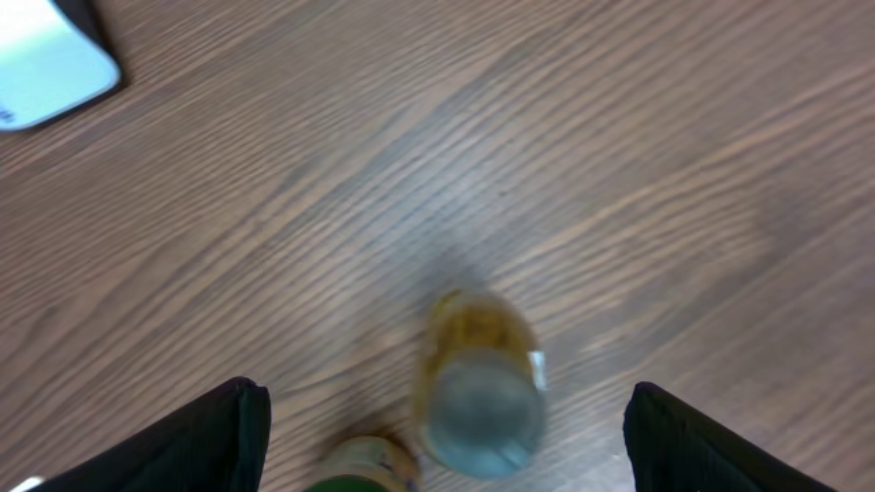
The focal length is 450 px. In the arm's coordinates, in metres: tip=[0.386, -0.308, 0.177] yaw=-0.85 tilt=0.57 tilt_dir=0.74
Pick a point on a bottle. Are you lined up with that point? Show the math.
Bottle: pixel (479, 398)
Spot straight below the gripper: (435, 389)
Error right in the image ~ 0.010 m
Error up in the image ~ -0.002 m
Image right, in the arm's axes = (cos(yaw), sin(yaw)) = (cos(-0.85), sin(-0.85)) = (0.660, -0.751)
Image up, in the arm's axes = (-sin(yaw), cos(yaw)) = (0.751, 0.660)
Move = error right * image right + error up * image up = 0.010 * (0.660, -0.751) + (-0.002) * (0.751, 0.660) = (0.005, -0.009) m
Target = tip + move = (0.386, -0.308) + (0.005, -0.009) = (0.391, -0.317) m
Length of the move = sqrt(0.005**2 + (-0.009)**2) = 0.010 m
Lined up (within 0.02 m)? 0.010 < 0.02, so yes
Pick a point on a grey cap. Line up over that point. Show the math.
Grey cap: pixel (484, 424)
Spot straight below the gripper: (435, 389)
Error right in the image ~ 0.012 m
Error up in the image ~ -0.008 m
Image right, in the arm's axes = (cos(yaw), sin(yaw)) = (cos(-0.85), sin(-0.85)) = (0.660, -0.751)
Image up, in the arm's axes = (-sin(yaw), cos(yaw)) = (0.751, 0.660)
Move = error right * image right + error up * image up = 0.012 * (0.660, -0.751) + (-0.008) * (0.751, 0.660) = (0.002, -0.014) m
Target = tip + move = (0.386, -0.308) + (0.002, -0.014) = (0.388, -0.322) m
Length of the move = sqrt(0.002**2 + (-0.014)**2) = 0.014 m
Lined up to begin with (within 0.02 m)? 0.014 < 0.02, so yes
